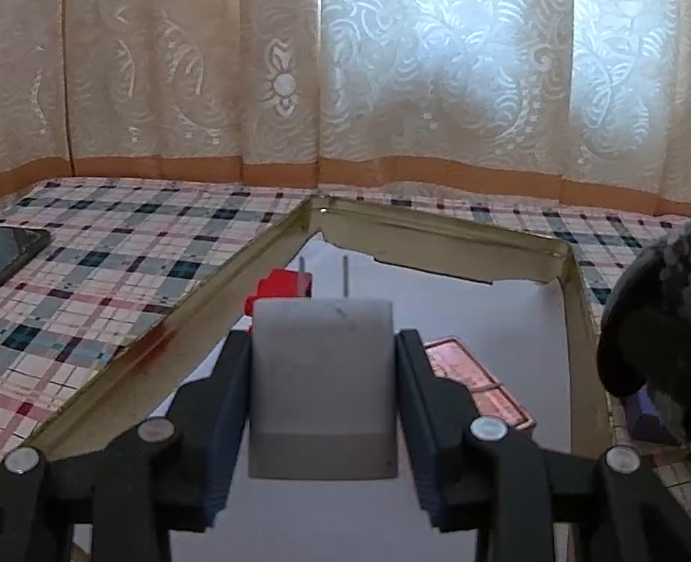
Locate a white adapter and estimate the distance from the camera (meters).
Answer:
[325,390], 0.109 meters

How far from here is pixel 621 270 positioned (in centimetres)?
36.5

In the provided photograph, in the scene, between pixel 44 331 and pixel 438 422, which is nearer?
pixel 438 422

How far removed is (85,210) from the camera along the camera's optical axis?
0.412 metres

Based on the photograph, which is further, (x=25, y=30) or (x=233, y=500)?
(x=25, y=30)

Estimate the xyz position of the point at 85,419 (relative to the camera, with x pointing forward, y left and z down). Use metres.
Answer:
(0.154, 0.100, 0.057)

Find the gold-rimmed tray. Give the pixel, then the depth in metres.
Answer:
(216, 292), 0.238 metres

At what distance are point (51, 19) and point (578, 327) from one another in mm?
583

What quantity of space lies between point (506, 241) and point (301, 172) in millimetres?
253

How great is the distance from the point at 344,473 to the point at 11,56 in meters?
0.562

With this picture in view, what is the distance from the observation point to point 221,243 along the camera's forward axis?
373mm

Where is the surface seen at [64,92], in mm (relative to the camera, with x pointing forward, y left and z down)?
(433, 333, -215)

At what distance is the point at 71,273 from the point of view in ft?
1.022

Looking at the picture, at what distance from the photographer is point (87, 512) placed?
6.5cm

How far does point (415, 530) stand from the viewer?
163 millimetres

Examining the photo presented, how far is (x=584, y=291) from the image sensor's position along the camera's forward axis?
237 mm

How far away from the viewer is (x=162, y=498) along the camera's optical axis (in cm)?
6.8

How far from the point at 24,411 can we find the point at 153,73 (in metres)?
0.380

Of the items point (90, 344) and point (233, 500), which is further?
point (90, 344)
